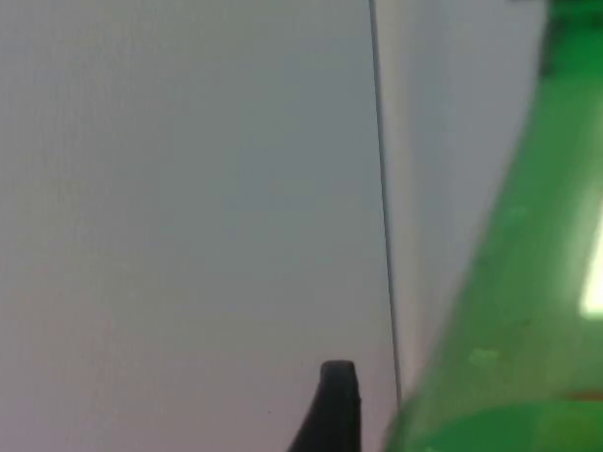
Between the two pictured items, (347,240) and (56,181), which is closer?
(56,181)

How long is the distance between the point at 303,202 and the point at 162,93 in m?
0.067

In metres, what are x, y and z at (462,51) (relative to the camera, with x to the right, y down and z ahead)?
(0.068, -0.073, 0.255)

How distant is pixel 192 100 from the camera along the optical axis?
0.647 ft

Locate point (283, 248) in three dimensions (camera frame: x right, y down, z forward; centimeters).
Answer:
(-0.7, 0.8, 22.9)

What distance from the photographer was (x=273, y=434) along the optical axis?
0.809ft

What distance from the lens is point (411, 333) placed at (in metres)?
0.278

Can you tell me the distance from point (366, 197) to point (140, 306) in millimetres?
99

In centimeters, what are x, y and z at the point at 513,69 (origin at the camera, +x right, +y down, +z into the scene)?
(9.5, -7.0, 27.4)

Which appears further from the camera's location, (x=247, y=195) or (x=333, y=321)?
(x=333, y=321)

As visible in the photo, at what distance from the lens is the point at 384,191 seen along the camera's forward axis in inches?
9.83

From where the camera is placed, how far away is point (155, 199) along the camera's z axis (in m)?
0.197

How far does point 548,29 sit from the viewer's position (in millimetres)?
269

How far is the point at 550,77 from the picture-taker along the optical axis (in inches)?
10.87

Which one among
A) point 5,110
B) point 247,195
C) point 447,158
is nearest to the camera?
point 5,110

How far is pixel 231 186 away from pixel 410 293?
0.345ft

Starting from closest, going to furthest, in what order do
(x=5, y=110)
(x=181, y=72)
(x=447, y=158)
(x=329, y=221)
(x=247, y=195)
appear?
(x=5, y=110) → (x=181, y=72) → (x=247, y=195) → (x=329, y=221) → (x=447, y=158)

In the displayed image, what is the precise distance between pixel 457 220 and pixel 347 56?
0.097 metres

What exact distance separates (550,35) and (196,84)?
167mm

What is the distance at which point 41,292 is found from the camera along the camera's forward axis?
0.185 meters

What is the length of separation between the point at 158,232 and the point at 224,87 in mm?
53

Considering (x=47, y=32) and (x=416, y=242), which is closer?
(x=47, y=32)

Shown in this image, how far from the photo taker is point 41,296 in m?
0.185
